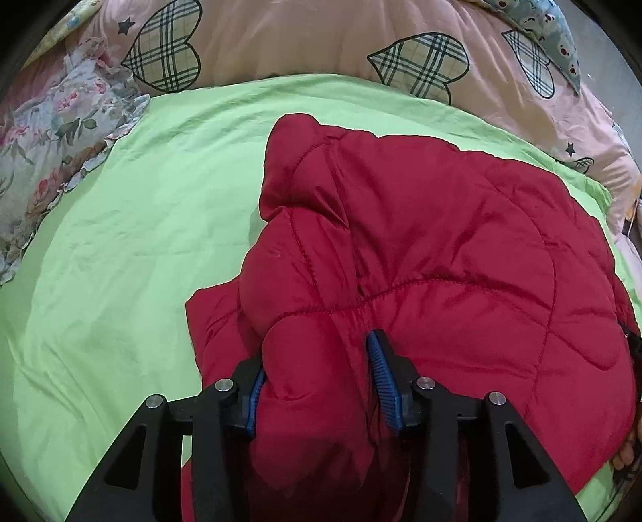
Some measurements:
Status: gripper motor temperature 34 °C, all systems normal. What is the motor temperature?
34 °C
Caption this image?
Grippers handling a red quilted item
Checking: how far is the red quilted jacket seen at <421, 249> from my camera right now, in mm? Reply in plain English.
The distance from the camera to the red quilted jacket seen at <421, 249> is 126 mm.
How long would a straight line from the red quilted jacket seen at <421, 249> to pixel <202, 126> be, in mm? Reply in plain English.
distance from the red quilted jacket seen at <421, 249> to pixel <202, 126> is roughly 342 mm
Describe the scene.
Two black grippers with blue pads reach in from the bottom edge toward a dark red, puffy quilted item. It lies on a light green cloth, with pink fabric printed with checked hearts and stars behind it. A floral fabric with a ruffled edge is at the left, and part of a person's hand shows at the right edge.
What is the depth value of pixel <273, 120>, in mm? Reply in plain English.
Pixel <273, 120> lies at roughly 308 mm from the camera.
What's the distance from my viewpoint to pixel <132, 378>, in mm? Reply in plain English.
The camera sees pixel <132, 378> at a depth of 138 mm.
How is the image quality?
The picture is evenly lit and mostly clear, with the stitching easy to see.
